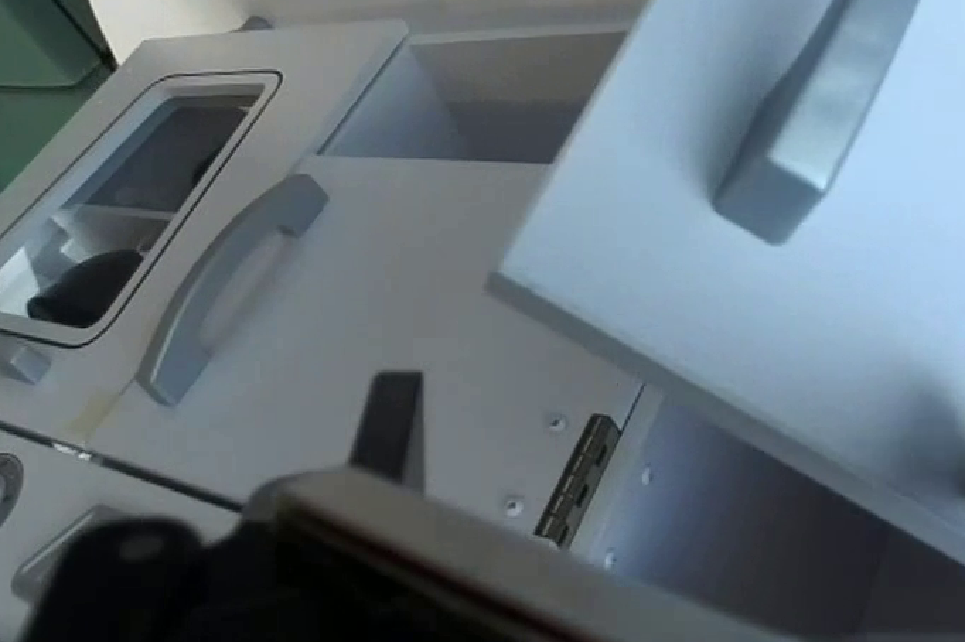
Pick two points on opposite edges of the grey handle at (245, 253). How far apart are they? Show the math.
Physical span: about 12.3 cm
Opposite edges: (144, 390), (304, 175)
Span in the image = sqrt((304 - 144)^2 + (390 - 175)^2) = 268 px
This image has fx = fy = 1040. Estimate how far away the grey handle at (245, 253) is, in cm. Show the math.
Depth = focal length * physical span / span in the image = 1040 * 12.3 / 268 = 47.7 cm
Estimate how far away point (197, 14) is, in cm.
80.9
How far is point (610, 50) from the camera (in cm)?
52.5
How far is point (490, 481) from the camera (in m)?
0.353
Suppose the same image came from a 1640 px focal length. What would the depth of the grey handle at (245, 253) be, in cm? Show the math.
Depth = focal length * physical span / span in the image = 1640 * 12.3 / 268 = 75.3 cm
